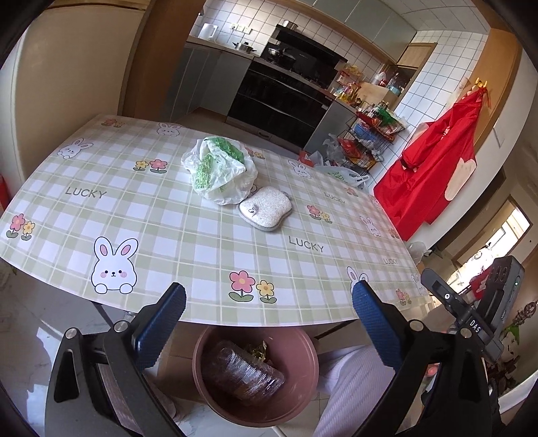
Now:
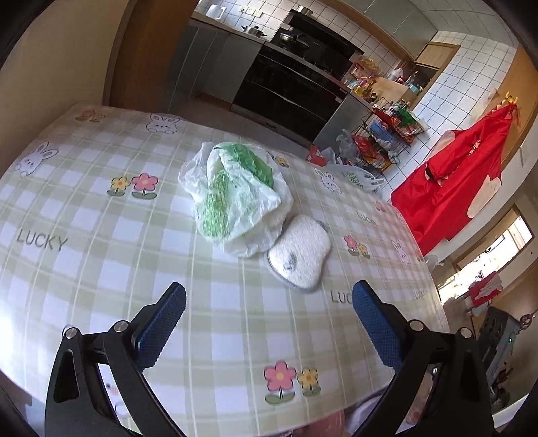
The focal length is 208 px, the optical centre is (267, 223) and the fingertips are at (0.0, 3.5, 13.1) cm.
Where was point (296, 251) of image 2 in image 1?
[259, 205]
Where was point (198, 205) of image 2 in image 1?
[193, 174]
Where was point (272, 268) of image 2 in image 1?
[241, 213]
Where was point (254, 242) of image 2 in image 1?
[229, 196]
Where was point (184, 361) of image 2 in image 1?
[175, 259]
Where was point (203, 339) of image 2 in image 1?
[190, 247]
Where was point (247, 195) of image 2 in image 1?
[224, 165]
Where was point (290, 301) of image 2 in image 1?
[253, 235]
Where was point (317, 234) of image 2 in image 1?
[279, 198]
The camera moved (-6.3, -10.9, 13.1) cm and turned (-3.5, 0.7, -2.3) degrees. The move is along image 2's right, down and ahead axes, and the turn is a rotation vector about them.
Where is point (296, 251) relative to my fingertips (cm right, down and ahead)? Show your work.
Same point in image 1: (259, 205)
Lens distortion: small
Without the rotation = (259, 205) rotated by (3.5, -0.7, 2.3) degrees = (257, 192)
Parallax in y = 192 − 251 = -59 px
Pixels from centre = 192 − 223 = -31 px
Depth = (focal length × move down − pixels from centre × move ahead) ÷ parallax = (208 × (-10.9) − (-31) × 13.1) ÷ (-59) = (-2267.2 − (-406.1)) ÷ (-59) = -1861.1 ÷ (-59) = 31.5 cm
Right of the camera ≈ 4.4 cm
Down from the camera ≈ 4.4 cm
Offset = (right, down, depth) − fingertips = (4.4, 4.4, 31.5) − (0.0, 3.5, 13.1) = (4.4, 0.9, 18.4) cm
Between the fingers? no
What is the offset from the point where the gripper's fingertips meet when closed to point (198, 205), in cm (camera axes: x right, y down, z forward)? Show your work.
Same point in image 1: (193, 174)
Lens distortion: too large to triangulate
Depth by eye ≈ 26.1 cm
Right of the camera ≈ -9.1 cm
Down from the camera ≈ -2.4 cm
Offset = (right, down, depth) − fingertips = (-9.1, -2.4, 26.1) − (0.0, 3.5, 13.1) = (-9.1, -5.9, 13.0) cm
Between the fingers? no
